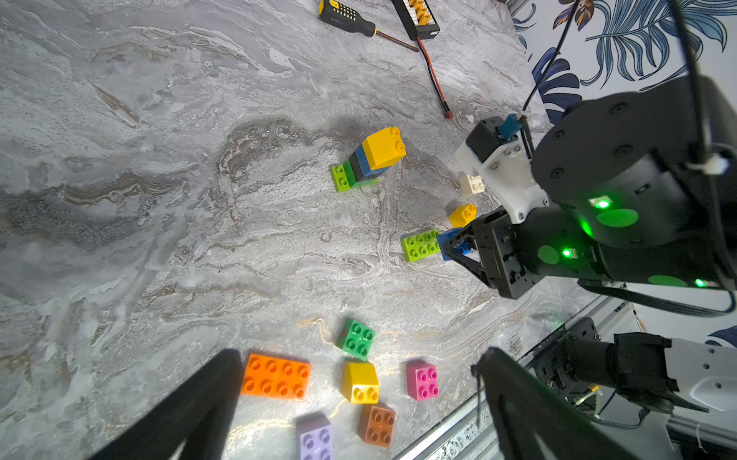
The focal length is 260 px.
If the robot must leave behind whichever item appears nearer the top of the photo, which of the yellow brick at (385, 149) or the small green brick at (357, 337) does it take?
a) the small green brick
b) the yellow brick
a)

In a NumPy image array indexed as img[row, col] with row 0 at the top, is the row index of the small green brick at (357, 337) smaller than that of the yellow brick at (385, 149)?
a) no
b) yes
a)

